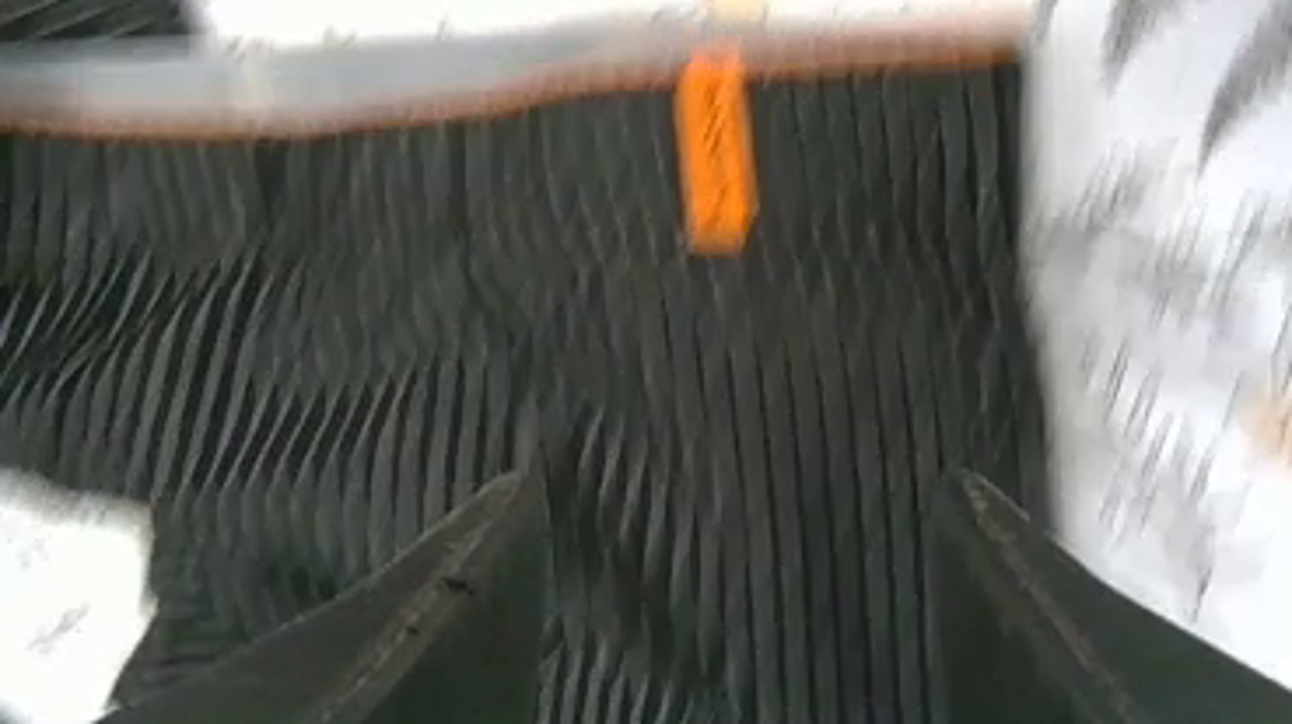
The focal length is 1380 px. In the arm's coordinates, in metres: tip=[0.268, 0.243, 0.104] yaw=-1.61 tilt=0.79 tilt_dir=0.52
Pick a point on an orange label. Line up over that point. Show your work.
Orange label: at (716, 85)
Where the gripper would land: (982, 350)
Error right in the picture ≈ -0.048 m
Error up in the picture ≈ 0.040 m
Picture right, in the arm's axes = (cos(yaw), sin(yaw)) = (cos(-1.61), sin(-1.61)) = (-0.039, -0.999)
Picture up, in the arm's axes = (-sin(yaw), cos(yaw)) = (0.999, -0.039)
Move = error right * picture right + error up * picture up = -0.048 * (-0.039, -0.999) + 0.040 * (0.999, -0.039) = (0.042, 0.046) m
Goal = tip + move = (0.268, 0.243) + (0.042, 0.046) = (0.310, 0.289) m
Distance to move = sqrt(0.042^2 + 0.046^2) = 0.062 m
Already lined up (within 0.02 m)? 0.062 >= 0.02, so no
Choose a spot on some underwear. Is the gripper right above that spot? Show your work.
Underwear: at (691, 288)
Where the gripper would land: (982, 350)
Error right in the picture ≈ -0.052 m
Error up in the picture ≈ 0.005 m
Picture right, in the arm's axes = (cos(yaw), sin(yaw)) = (cos(-1.61), sin(-1.61)) = (-0.039, -0.999)
Picture up, in the arm's axes = (-sin(yaw), cos(yaw)) = (0.999, -0.039)
Move = error right * picture right + error up * picture up = -0.052 * (-0.039, -0.999) + 0.005 * (0.999, -0.039) = (0.007, 0.052) m
Goal = tip + move = (0.268, 0.243) + (0.007, 0.052) = (0.275, 0.295) m
Distance to move = sqrt(0.007^2 + 0.052^2) = 0.052 m
Lined up (within 0.02 m)? 0.052 >= 0.02, so no
